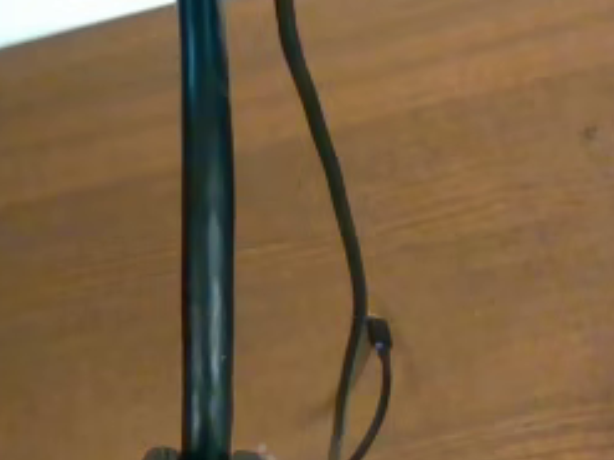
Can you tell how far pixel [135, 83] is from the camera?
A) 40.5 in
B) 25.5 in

B) 25.5 in

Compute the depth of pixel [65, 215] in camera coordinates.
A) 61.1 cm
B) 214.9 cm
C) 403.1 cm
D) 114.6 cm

A) 61.1 cm

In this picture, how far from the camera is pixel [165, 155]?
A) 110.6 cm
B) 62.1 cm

B) 62.1 cm

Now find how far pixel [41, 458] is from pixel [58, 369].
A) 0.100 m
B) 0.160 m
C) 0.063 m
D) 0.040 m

C) 0.063 m

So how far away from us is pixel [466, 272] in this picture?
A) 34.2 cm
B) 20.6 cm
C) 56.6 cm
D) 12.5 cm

C) 56.6 cm

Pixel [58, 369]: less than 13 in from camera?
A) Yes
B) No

B) No

